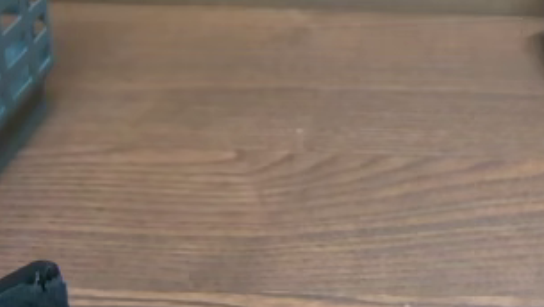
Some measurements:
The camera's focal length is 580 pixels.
<question>does the point at (x=272, y=116) sit closer to the lens than the point at (x=254, y=18) does</question>
<answer>Yes.</answer>
<question>Along the optical axis, what's the offset from the point at (x=266, y=199) to the point at (x=288, y=113)?</question>
<answer>2.9 inches.</answer>
<question>If I'm looking through this camera, how far away is the point at (x=302, y=15)?</question>
<answer>23.1 inches.</answer>
